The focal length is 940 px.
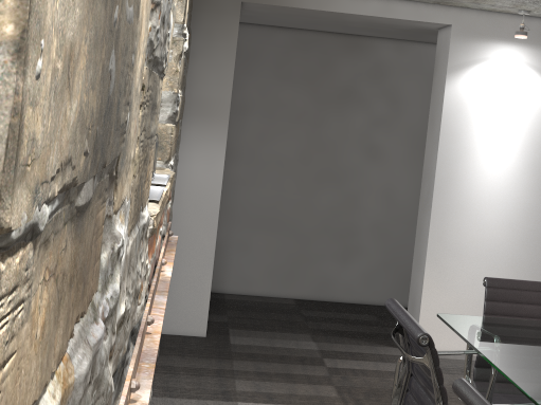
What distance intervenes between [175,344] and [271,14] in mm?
2191

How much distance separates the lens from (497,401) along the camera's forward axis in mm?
3328

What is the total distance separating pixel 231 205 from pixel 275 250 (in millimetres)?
473

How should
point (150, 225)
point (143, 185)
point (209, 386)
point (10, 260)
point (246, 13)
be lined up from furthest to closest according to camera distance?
point (246, 13) → point (209, 386) → point (150, 225) → point (143, 185) → point (10, 260)

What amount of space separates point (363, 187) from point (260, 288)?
1077mm

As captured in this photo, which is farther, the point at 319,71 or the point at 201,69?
the point at 319,71

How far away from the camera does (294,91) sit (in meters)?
6.98

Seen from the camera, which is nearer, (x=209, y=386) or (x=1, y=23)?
(x=1, y=23)

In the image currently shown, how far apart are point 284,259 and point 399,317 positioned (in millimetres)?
4352

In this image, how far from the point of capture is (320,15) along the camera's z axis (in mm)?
5858

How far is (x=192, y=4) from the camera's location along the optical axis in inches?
211

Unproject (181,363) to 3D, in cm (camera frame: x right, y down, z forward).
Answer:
(-47, 85, 512)

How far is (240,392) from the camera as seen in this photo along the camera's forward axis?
4684 millimetres

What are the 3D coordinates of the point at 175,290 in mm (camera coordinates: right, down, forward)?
(-559, 517, 5683)

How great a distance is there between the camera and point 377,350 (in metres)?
5.78

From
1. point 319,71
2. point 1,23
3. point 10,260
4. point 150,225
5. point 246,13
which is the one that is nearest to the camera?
point 1,23

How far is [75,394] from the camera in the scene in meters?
1.04

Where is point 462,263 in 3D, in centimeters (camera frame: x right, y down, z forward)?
(119, 38, 580)

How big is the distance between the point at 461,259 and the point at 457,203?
35 centimetres

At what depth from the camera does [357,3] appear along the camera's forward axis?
220 inches

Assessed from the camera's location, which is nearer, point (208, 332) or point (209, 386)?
point (209, 386)

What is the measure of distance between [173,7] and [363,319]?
4.46 metres

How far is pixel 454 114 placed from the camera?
18.7 feet
